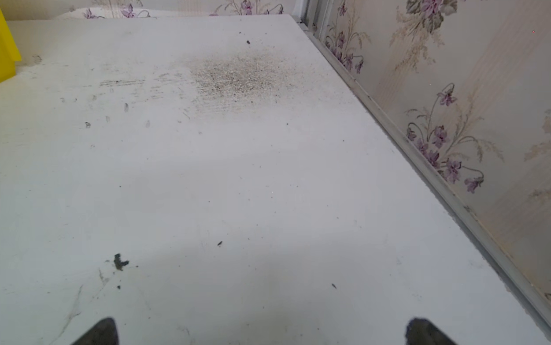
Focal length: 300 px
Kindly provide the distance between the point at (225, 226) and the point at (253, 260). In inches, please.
1.3 inches.
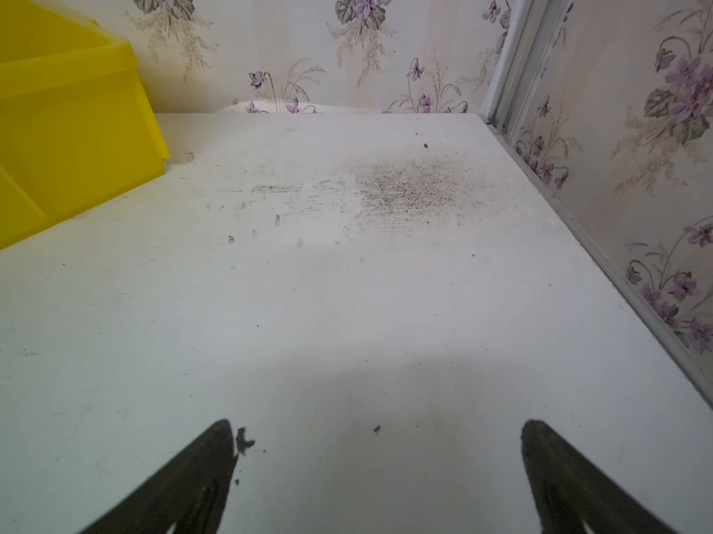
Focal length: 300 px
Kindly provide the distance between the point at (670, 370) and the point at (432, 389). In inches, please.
6.2 inches.
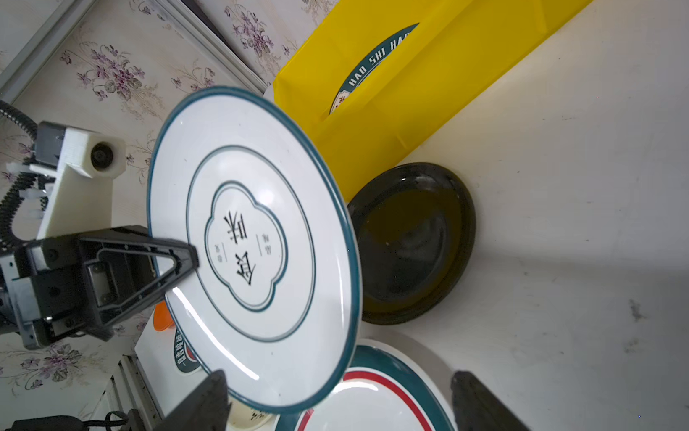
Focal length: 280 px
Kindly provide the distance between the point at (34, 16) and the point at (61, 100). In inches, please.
5.6 inches.
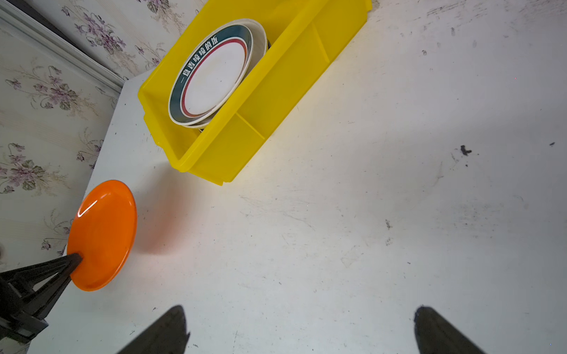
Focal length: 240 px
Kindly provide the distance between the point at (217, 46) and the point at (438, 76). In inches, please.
13.7 inches.
